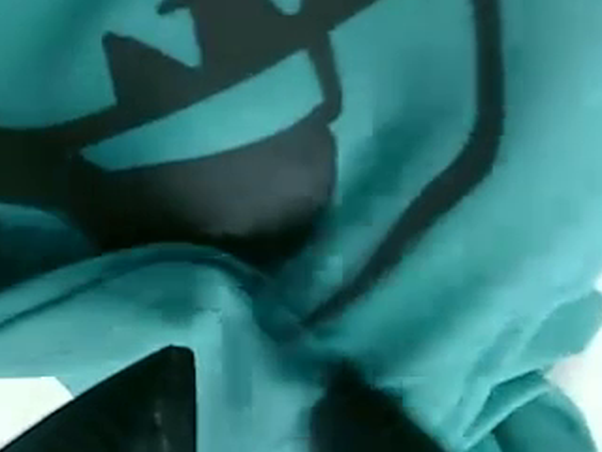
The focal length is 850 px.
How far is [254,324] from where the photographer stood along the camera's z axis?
12.3cm

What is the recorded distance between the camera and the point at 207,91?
0.111 meters

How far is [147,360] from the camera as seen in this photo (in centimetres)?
12.6

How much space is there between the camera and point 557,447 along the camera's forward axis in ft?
0.544

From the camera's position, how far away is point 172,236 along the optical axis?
124 mm
